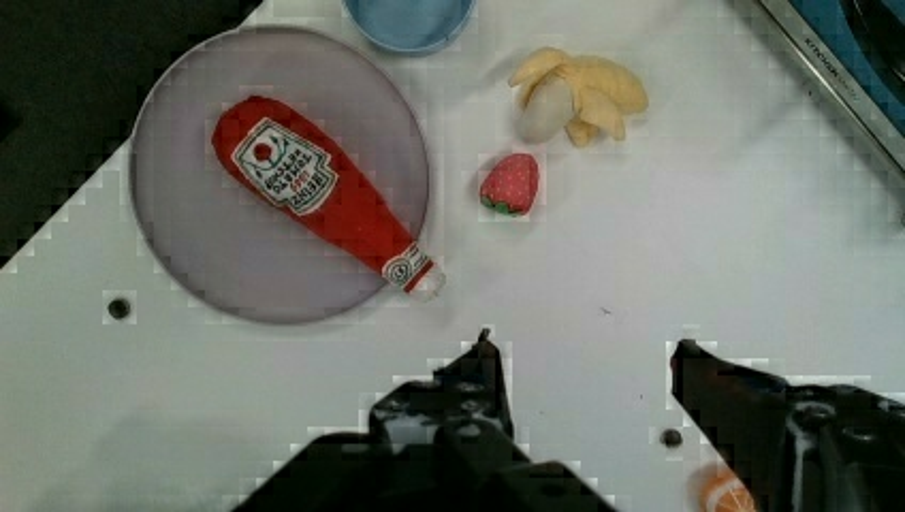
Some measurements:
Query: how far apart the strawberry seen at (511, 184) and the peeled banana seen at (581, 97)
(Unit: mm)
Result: The distance is about 94 millimeters.
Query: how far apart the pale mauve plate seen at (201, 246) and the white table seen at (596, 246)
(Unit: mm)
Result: The distance is about 334 millimeters.
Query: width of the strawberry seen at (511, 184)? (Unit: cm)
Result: Around 4.3 centimeters, I'd say.
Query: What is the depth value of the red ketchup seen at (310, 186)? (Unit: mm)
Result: The camera is 521 millimeters from the red ketchup seen at (310, 186).
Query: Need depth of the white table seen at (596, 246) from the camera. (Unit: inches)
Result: 22.5 inches from the camera.
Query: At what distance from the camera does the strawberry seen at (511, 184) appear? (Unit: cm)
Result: The strawberry seen at (511, 184) sits about 54.7 centimeters away.
